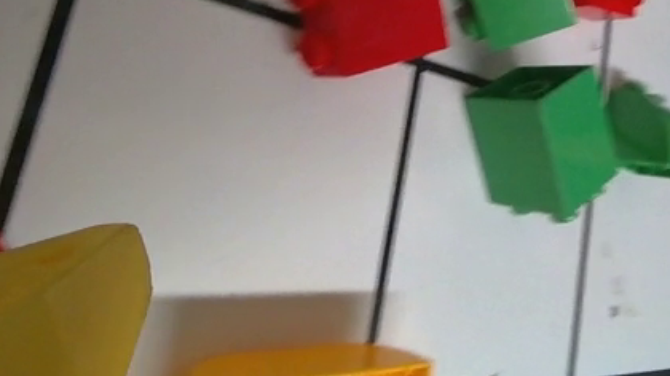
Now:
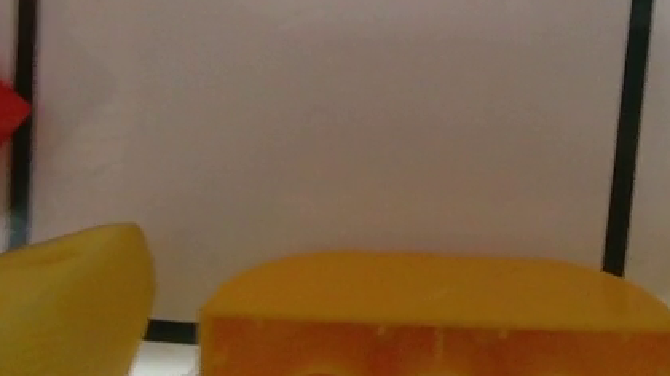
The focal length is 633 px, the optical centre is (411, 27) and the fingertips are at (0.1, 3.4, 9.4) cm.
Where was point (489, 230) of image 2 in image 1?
[311, 325]
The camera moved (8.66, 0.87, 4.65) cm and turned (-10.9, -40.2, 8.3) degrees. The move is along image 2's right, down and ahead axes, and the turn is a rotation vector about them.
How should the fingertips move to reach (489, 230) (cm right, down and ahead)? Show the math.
Match in image 1: (311, 325)
Lens distortion: small
With the camera's turn undone = (311, 325) rotated by (10.9, 40.2, -8.3) degrees = (828, 199)
Disparity in x = 828 − 489 = 339 px
Pixels from centre = 828 − 411 = 417 px
Depth = (focal length × move right − pixels from centre × move ahead) ÷ disparity = (633 × 8.66 − 417 × 4.65) ÷ 339 = (5481.78 − 1939.05) ÷ 339 = 3542.73 ÷ 339 = 10.5 cm
Right of the camera = (x − centre x) × depth ÷ focal length = (489 − 411) × 10.5 ÷ 633 = 1.3 cm
Down from the camera = (y − centre y) × depth ÷ focal length = (230 − 27) × 10.5 ÷ 633 = 3.4 cm
Offset = (right, down, depth) − fingertips = (1.3, 3.4, 10.5) − (0.1, 3.4, 9.4) = (1.2, 0.0, 1.1) cm
Between the fingers? maybe
